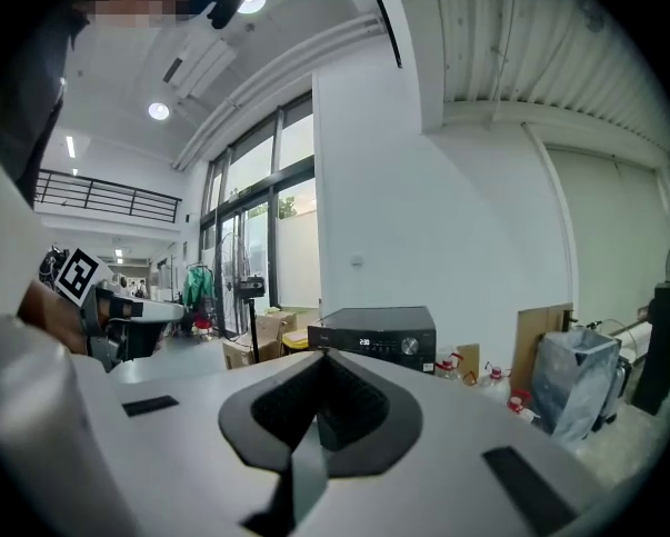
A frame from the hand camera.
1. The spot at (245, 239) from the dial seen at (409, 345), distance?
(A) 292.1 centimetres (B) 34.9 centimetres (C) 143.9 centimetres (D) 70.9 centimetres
A
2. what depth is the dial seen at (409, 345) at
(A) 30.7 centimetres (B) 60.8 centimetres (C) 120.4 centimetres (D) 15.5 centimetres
B
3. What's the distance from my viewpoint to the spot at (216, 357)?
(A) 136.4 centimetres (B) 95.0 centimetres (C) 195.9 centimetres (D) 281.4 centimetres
C
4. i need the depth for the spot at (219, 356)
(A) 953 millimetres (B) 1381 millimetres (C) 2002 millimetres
C
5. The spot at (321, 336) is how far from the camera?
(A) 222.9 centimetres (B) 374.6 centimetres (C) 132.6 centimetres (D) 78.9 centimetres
D
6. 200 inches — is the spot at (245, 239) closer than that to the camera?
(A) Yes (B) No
A
